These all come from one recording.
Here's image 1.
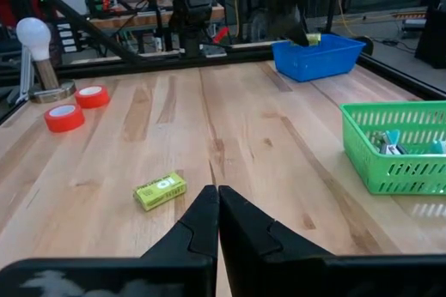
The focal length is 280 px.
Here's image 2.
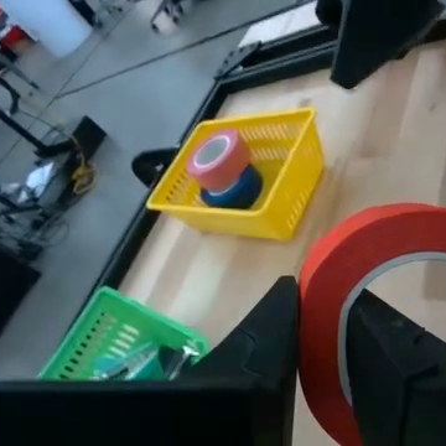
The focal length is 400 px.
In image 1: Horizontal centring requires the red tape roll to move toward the right.
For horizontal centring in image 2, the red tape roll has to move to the left.
